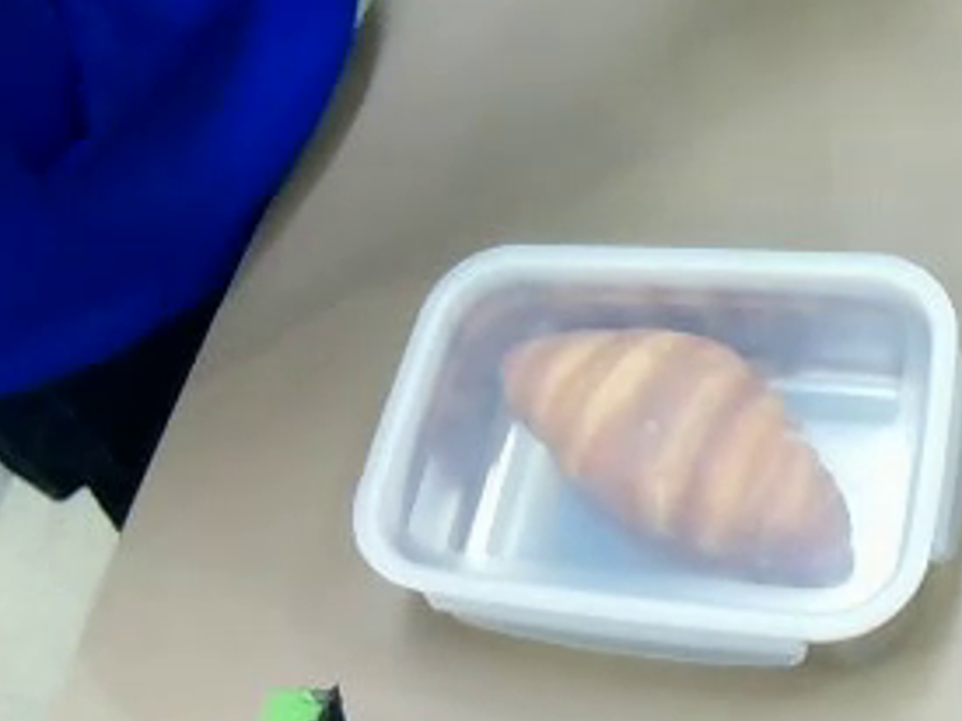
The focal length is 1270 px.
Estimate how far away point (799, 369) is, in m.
0.462
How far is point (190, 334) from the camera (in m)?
0.593
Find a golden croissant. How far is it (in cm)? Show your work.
Location: (659, 421)
Edges: (621, 520), (762, 379)
Size in pixels = √((762 - 621)² + (520 - 379)²) = 199 px
Physical size ≈ 6.8 cm
Depth = focal length × physical size / size in pixels = 1270 × 6.8 / 199 = 43.4 cm
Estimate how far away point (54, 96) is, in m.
0.475
